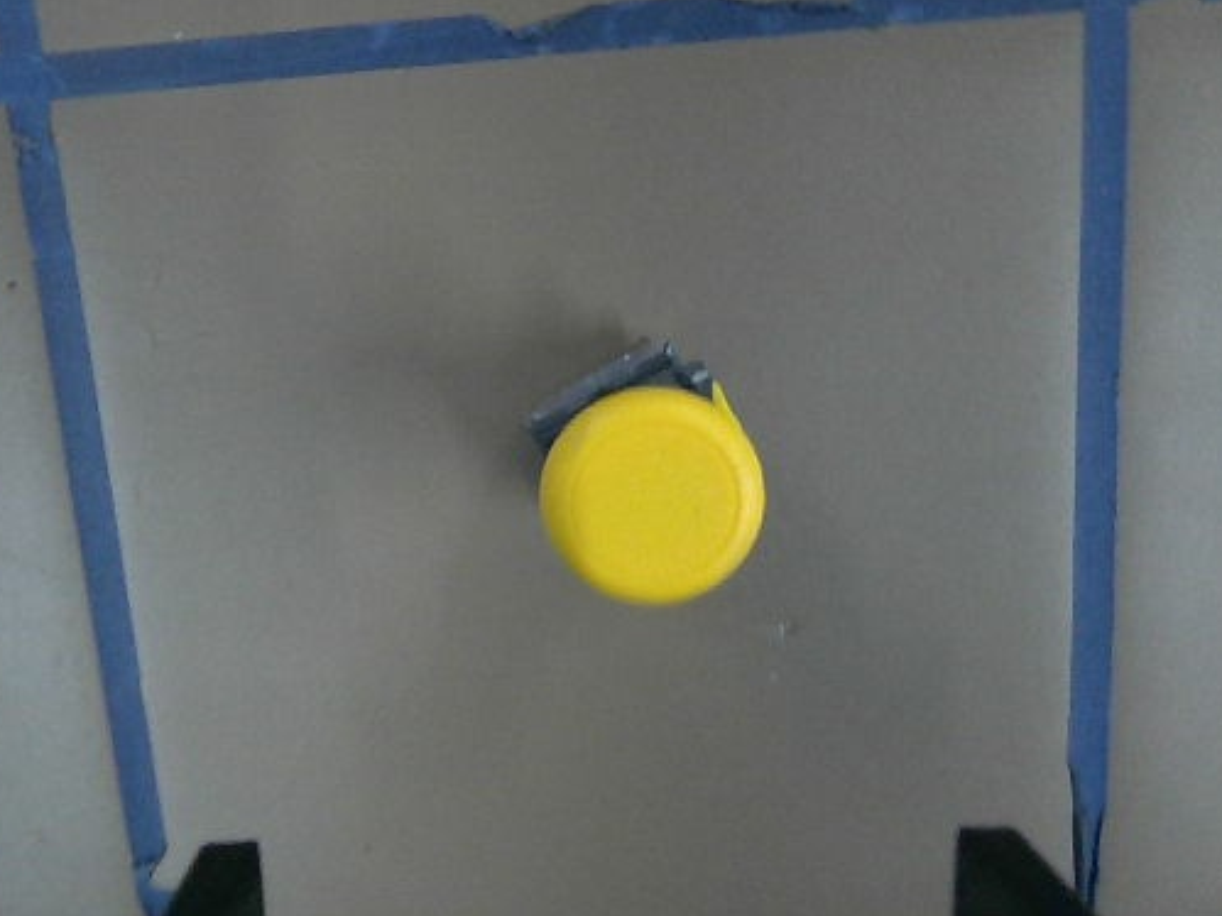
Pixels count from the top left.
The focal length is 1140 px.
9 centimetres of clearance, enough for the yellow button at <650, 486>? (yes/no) Yes.
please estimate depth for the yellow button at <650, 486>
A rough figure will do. ~20 centimetres.
